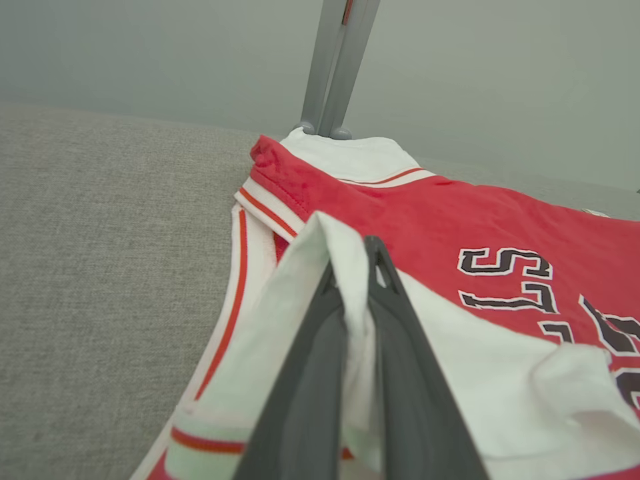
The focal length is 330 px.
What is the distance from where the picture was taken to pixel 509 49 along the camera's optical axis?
0.519 meters

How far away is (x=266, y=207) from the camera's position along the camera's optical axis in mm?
186

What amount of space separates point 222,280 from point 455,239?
0.147m

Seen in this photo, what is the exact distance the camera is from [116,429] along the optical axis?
115mm

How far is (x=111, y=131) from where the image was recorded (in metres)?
0.233

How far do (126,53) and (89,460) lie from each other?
53.2 centimetres

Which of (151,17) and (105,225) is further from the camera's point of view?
(151,17)

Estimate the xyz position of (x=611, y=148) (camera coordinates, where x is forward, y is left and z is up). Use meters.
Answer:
(0.721, -0.720, 0.226)

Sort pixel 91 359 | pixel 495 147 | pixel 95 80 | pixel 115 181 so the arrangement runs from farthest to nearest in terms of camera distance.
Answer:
pixel 495 147 → pixel 95 80 → pixel 115 181 → pixel 91 359

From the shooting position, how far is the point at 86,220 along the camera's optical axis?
6.71 inches

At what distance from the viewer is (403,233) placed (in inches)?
8.04

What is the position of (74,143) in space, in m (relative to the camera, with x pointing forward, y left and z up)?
(0.214, 0.157, 0.062)

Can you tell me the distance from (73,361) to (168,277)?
0.156 ft

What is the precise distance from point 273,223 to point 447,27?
0.500m

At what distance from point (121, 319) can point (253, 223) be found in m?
0.080

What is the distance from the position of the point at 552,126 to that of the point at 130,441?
0.845 metres

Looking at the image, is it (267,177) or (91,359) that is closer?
(91,359)

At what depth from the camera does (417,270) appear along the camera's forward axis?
0.606 feet

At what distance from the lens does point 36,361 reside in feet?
0.404

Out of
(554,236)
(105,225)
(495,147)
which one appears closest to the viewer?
(105,225)

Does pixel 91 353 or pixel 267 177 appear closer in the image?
pixel 91 353

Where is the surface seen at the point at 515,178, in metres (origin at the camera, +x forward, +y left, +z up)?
(0.351, -0.224, 0.071)

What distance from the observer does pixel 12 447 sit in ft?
0.345
